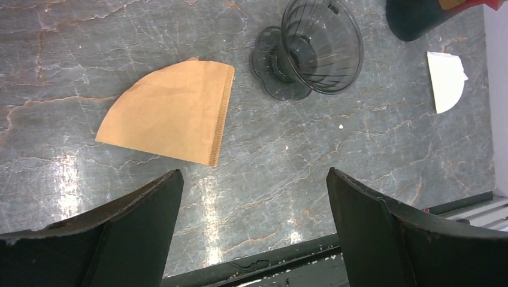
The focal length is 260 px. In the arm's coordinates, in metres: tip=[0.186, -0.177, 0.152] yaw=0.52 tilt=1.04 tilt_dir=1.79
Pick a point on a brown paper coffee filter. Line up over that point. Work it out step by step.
Brown paper coffee filter: at (165, 119)
Spot straight below the gripper: (195, 171)
Offset right in the picture ≈ -0.033 m
Offset up in the picture ≈ 0.053 m
Picture right, in the arm's axes = (cos(yaw), sin(yaw)) = (cos(0.52), sin(0.52)) = (0.868, 0.497)
Picture up, in the arm's axes = (-sin(yaw), cos(yaw)) = (-0.497, 0.868)
Move = offset right * picture right + offset up * picture up = -0.033 * (0.868, 0.497) + 0.053 * (-0.497, 0.868) = (-0.055, 0.030) m
Goal = tip + move = (0.186, -0.177) + (-0.055, 0.030) = (0.131, -0.147) m
Length of the move = sqrt((-0.055)^2 + 0.030^2) = 0.063 m
Lined up before the move (within 0.02 m)? 0.063 >= 0.02, so no
